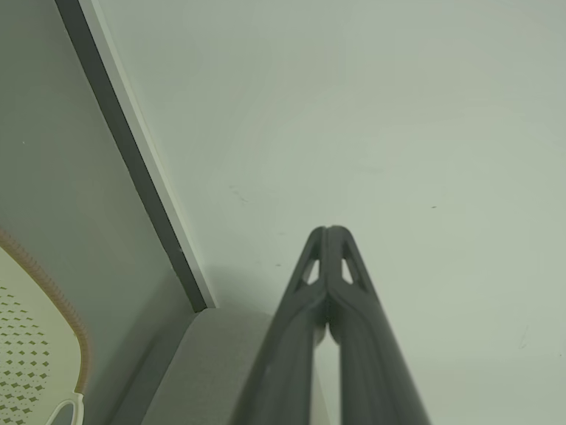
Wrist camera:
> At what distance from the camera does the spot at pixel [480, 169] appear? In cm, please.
61.1 centimeters
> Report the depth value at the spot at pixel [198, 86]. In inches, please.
24.4 inches
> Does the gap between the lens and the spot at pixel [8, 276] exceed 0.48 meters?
no
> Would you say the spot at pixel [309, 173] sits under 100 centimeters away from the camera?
yes
